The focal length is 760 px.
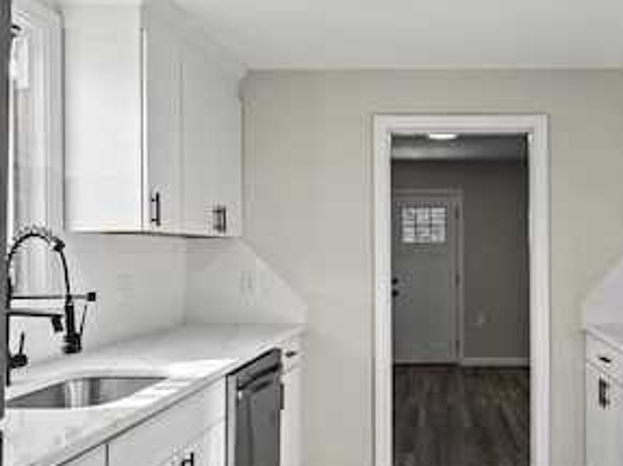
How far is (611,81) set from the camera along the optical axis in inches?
158

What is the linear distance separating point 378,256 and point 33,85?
1874 mm

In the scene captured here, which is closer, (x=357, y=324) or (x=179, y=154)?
(x=179, y=154)

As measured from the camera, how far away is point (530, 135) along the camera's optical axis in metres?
4.12

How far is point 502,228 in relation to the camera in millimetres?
8635

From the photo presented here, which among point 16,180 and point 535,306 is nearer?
point 16,180

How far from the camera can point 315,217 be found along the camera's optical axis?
4.25 meters

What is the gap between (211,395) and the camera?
2.72 metres

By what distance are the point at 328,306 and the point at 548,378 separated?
4.12 ft

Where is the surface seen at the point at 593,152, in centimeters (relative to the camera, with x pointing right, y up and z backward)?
(153, 44, -399)

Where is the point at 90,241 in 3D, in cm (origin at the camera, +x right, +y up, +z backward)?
(-86, -4, -328)

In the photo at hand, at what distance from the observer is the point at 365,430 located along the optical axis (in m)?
4.14

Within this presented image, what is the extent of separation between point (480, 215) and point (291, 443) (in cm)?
532

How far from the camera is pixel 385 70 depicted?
4.22m

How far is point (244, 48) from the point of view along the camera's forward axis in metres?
3.92

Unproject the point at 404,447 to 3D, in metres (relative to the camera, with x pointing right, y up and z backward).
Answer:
(0.64, -1.47, -5.12)

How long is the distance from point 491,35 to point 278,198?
1465 millimetres

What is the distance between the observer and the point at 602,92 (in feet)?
13.1

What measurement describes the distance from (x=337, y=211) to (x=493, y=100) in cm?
104

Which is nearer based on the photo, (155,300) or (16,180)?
(16,180)

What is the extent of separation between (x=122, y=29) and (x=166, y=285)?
1406 millimetres
